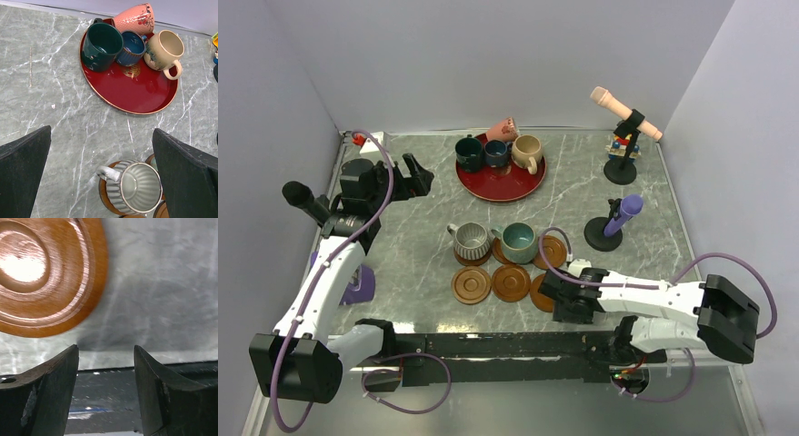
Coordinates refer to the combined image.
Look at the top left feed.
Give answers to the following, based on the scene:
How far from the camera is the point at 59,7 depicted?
0.506 metres

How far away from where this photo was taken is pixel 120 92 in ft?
1.535

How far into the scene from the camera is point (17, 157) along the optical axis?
95mm

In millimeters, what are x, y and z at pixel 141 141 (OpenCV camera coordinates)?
(81, 83, 446)

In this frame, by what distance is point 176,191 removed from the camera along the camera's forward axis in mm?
95

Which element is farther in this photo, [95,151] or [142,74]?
[142,74]

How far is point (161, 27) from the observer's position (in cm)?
64.4

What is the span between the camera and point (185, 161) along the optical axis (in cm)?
8.3

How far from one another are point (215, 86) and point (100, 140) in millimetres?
478

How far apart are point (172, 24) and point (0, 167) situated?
744mm

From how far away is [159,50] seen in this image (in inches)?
18.00

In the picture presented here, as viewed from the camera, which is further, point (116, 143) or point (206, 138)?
point (206, 138)

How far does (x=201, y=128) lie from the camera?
21.05 inches

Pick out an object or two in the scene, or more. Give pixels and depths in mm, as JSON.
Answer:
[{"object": "grey cup", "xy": [138, 186], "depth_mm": 383}]

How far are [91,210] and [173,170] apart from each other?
31.3cm

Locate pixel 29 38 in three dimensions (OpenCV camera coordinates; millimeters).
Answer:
(-194, -173, 431)

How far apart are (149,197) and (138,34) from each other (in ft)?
1.282

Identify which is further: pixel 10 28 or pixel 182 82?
pixel 182 82
